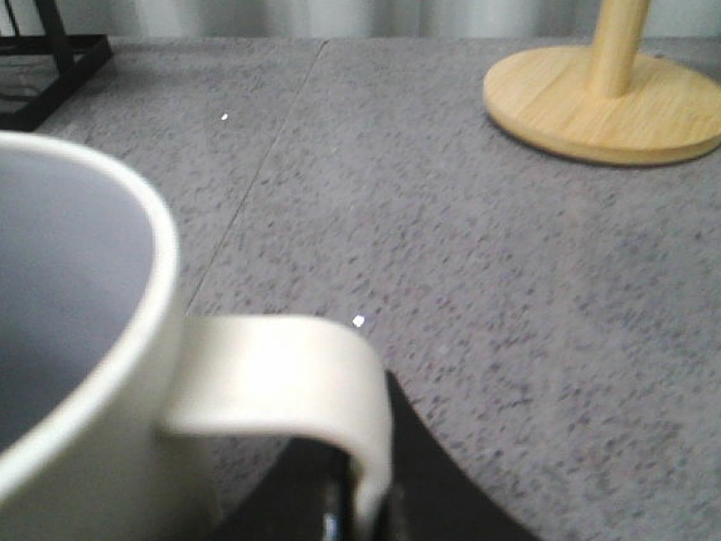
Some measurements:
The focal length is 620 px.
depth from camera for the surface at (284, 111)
Roughly 345 mm
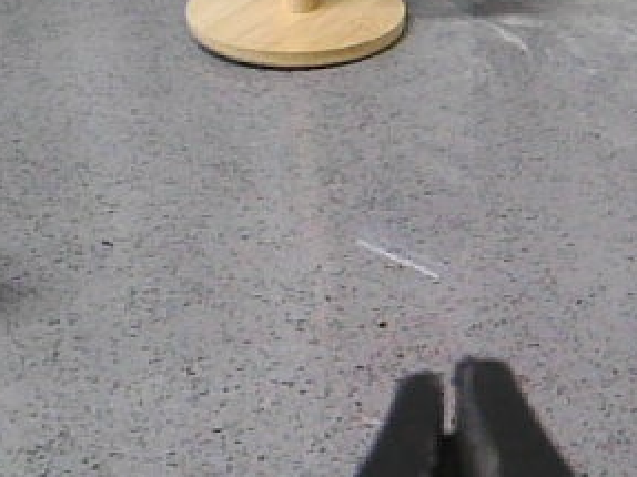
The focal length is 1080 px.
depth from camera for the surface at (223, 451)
Roughly 340 mm
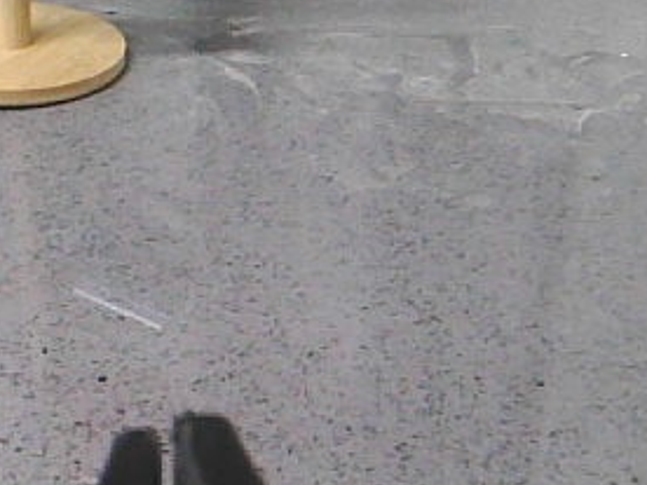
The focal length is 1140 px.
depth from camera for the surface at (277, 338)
Roughly 405 mm
